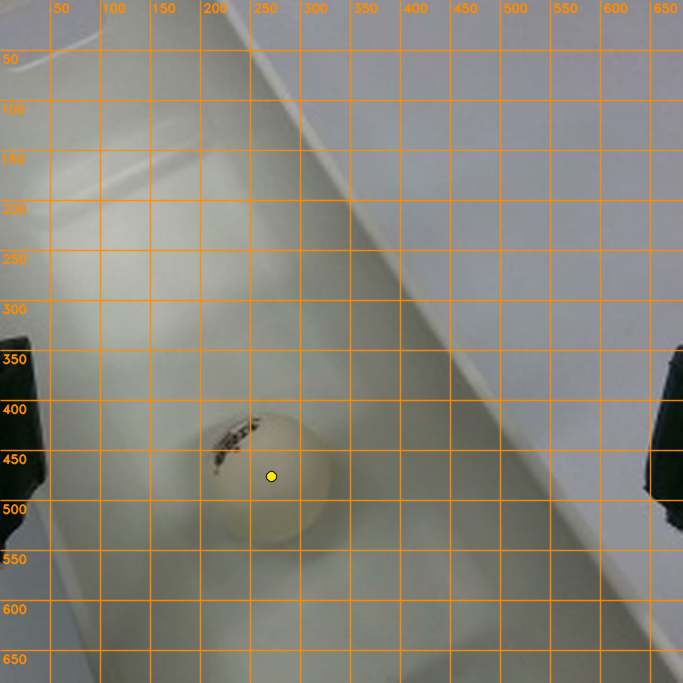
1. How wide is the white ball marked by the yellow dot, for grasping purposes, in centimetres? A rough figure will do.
4 centimeters
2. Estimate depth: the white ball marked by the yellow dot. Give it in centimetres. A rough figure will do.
18 centimeters
